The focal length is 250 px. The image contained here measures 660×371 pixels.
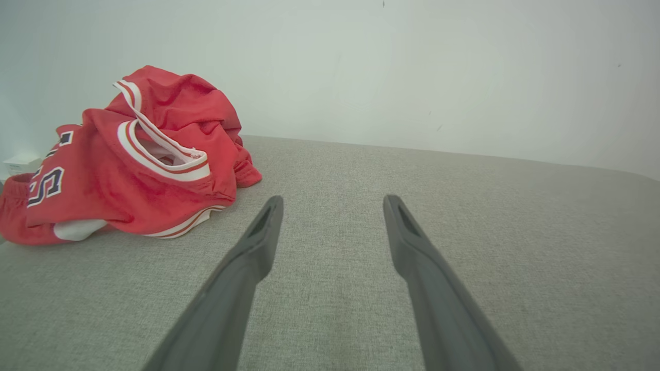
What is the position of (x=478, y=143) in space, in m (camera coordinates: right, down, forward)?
(0.381, -0.138, 0.638)

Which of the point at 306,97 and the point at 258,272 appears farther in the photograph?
the point at 306,97

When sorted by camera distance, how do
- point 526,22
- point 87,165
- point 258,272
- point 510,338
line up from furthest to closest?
point 526,22, point 87,165, point 510,338, point 258,272

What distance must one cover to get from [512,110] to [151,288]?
76.0cm

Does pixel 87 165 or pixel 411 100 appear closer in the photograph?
pixel 87 165

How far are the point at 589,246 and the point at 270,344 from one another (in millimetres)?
341

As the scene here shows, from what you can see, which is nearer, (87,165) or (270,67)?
(87,165)

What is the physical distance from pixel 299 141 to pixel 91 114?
27.4 centimetres

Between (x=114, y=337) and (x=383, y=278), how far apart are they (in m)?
0.208

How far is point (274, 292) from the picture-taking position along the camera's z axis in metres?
0.202

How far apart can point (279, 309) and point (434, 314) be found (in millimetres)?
155

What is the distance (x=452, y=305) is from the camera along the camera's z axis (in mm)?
63

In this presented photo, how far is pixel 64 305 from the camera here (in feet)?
0.606

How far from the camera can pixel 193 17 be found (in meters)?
0.518

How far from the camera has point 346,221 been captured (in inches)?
10.50

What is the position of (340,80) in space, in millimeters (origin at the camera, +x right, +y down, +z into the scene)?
(23, -269, 574)

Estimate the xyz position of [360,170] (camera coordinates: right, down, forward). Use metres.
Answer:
(0.043, -0.038, 0.358)

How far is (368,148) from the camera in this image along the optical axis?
1.445 feet

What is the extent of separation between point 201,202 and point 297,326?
14.4 cm

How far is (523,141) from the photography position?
62.9 cm

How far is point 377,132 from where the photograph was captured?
0.636 metres

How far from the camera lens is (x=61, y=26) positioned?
52.9cm

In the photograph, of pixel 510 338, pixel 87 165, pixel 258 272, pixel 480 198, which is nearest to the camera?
pixel 258 272
